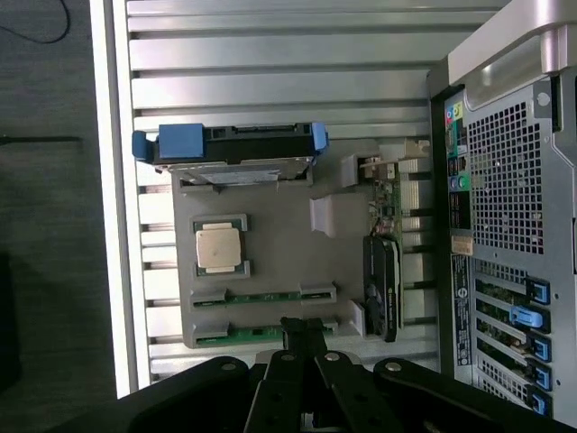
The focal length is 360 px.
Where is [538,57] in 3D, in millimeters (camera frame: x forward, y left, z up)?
(234, -168, 109)

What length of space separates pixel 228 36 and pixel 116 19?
0.117 meters

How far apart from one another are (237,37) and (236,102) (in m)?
0.069

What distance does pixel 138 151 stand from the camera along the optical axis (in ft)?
0.682

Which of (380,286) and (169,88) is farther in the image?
(169,88)

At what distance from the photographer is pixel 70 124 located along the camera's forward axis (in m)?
1.191

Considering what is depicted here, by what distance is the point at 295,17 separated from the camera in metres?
0.374

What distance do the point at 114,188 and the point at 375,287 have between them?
28.0cm

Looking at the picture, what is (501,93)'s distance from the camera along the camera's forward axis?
0.912 ft

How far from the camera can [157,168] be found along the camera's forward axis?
0.748ft

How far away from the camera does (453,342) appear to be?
376 millimetres

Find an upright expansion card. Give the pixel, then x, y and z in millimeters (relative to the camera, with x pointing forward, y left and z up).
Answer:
(382,280), at (310, -83, -52)

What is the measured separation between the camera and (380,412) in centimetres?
7.6

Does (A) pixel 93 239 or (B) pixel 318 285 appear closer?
(B) pixel 318 285

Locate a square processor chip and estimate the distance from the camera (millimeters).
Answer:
(219,248), 354 millimeters

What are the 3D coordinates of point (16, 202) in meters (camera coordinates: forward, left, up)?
(1.186, 0.916, 0.061)

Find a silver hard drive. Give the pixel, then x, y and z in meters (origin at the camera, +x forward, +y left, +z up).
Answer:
(235, 152), at (0.220, 0.032, 0.042)

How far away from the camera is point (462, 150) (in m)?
0.338

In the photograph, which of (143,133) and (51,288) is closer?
(143,133)

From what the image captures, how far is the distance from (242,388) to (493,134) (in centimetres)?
29.8
